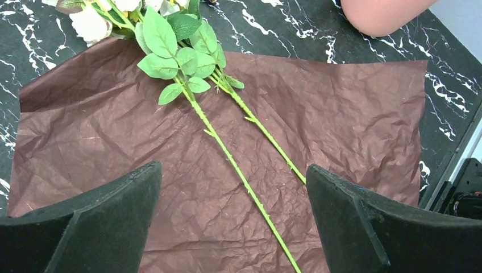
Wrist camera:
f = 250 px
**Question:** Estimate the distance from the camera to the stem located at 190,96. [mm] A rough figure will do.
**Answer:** 297 millimeters

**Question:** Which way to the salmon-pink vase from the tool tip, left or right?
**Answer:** Right

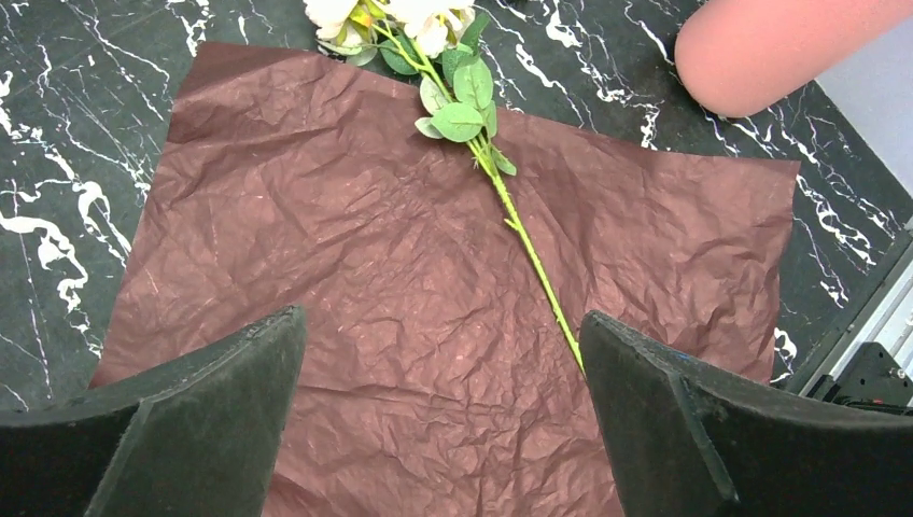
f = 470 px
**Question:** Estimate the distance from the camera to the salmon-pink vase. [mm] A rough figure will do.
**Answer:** 407 millimeters

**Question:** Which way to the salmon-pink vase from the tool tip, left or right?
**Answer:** Right

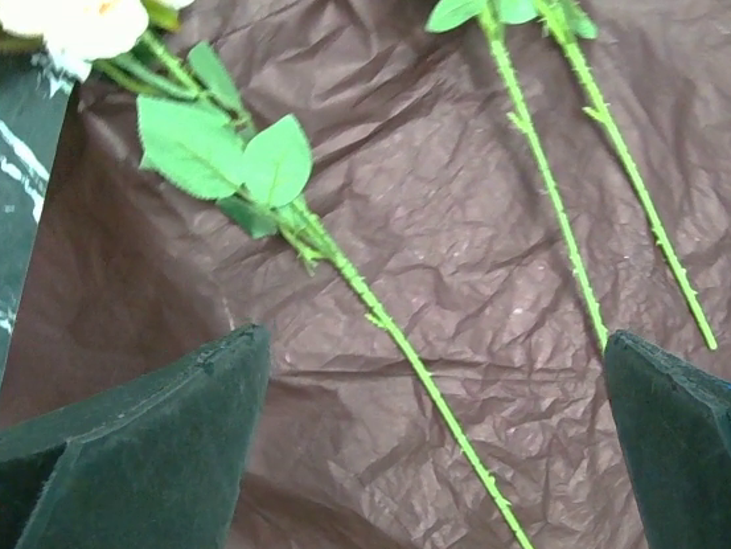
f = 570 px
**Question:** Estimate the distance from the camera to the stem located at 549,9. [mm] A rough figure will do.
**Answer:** 321 millimeters

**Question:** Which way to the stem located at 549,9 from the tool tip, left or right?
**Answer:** Right

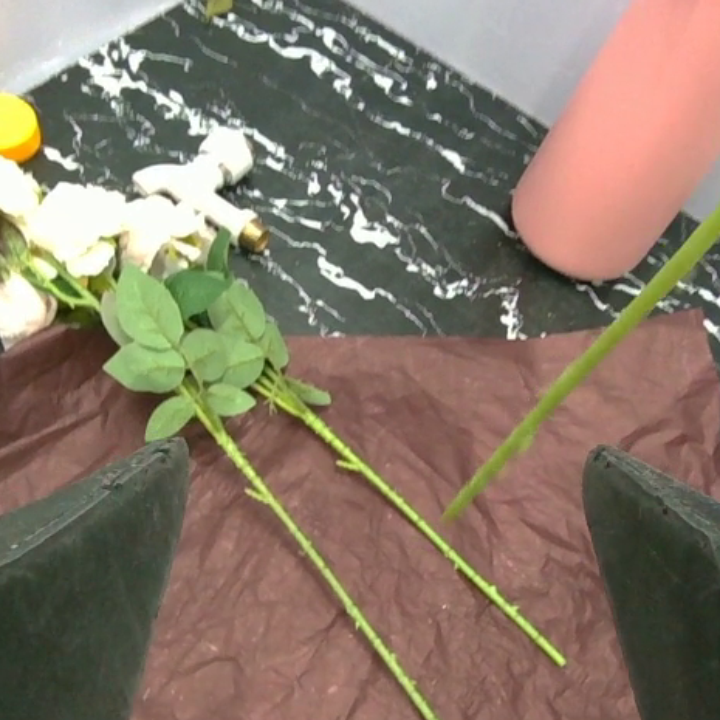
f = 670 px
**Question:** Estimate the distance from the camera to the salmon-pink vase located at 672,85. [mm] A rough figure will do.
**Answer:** 411 millimeters

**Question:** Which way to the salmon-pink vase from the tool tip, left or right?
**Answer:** Right

